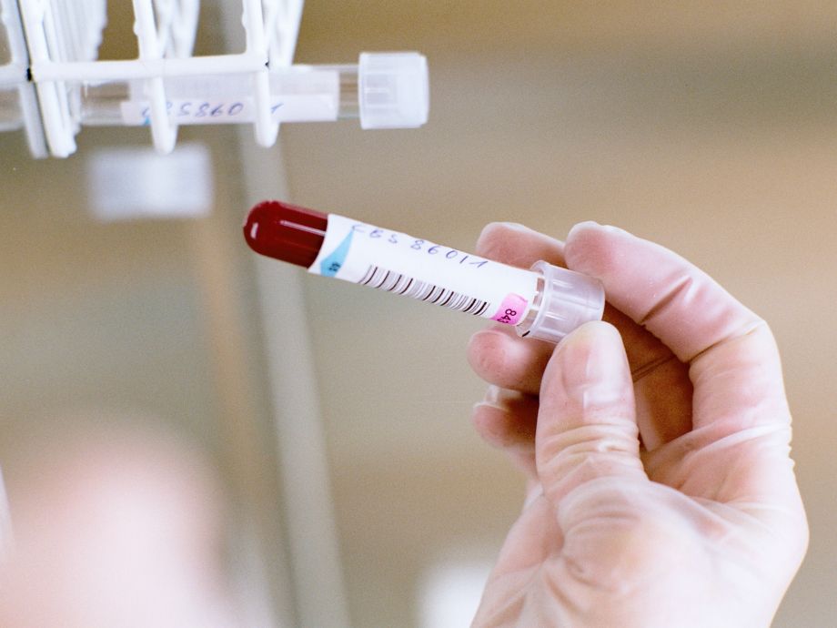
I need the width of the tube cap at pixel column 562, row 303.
1.7 cm
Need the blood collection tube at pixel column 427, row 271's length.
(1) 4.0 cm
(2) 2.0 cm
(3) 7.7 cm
(3)
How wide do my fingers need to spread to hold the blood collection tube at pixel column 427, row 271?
1.2 cm
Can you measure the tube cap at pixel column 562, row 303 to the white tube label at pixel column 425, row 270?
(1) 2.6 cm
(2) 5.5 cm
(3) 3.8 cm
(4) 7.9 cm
(3)
